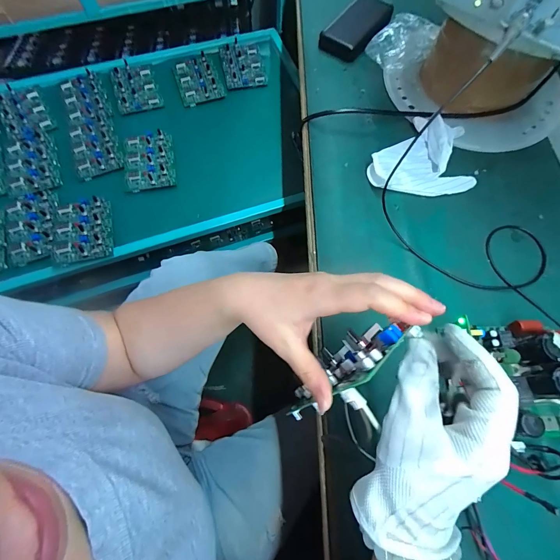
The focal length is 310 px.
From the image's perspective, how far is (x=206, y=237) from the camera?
726 mm

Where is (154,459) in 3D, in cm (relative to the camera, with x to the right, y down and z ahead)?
(-11.4, 16.4, 28.2)

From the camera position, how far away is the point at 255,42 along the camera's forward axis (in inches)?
31.91

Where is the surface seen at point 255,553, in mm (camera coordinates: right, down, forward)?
(-36, 397, 449)

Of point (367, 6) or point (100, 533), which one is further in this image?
point (367, 6)

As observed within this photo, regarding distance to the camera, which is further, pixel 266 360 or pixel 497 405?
pixel 266 360

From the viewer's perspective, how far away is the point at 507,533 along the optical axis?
32.1 cm

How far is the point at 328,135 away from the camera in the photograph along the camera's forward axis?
487 millimetres

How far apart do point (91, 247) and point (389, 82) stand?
604mm

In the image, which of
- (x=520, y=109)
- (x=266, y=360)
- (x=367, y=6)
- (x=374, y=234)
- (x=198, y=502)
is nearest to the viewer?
(x=198, y=502)

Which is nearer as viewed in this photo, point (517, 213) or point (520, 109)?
point (517, 213)

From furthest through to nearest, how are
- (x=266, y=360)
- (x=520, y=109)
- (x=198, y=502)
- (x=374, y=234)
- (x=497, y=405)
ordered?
(x=266, y=360)
(x=520, y=109)
(x=374, y=234)
(x=198, y=502)
(x=497, y=405)

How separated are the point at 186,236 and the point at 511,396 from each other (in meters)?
0.555

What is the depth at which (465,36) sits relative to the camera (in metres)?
0.468

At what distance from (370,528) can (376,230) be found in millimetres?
330

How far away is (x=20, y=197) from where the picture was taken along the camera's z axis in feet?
2.080

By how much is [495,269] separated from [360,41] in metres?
0.445

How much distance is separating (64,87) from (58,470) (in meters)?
0.862

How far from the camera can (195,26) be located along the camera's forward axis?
102.5 centimetres

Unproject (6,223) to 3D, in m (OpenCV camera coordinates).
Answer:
(-0.538, -0.112, 0.608)

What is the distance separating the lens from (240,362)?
1.096 meters

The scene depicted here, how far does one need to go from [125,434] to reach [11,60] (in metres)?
1.288

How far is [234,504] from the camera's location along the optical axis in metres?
0.456
